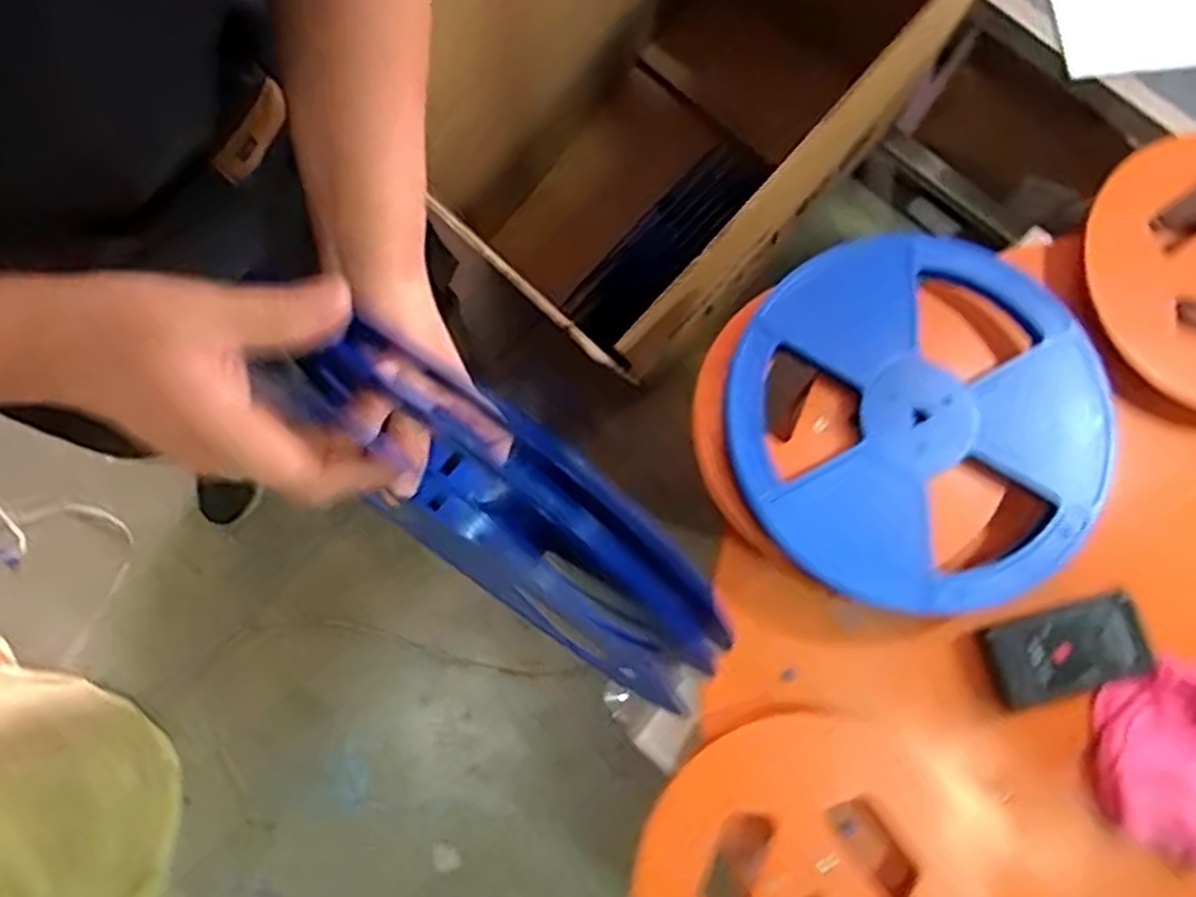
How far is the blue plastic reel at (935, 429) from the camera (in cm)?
69.4
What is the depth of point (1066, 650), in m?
0.665
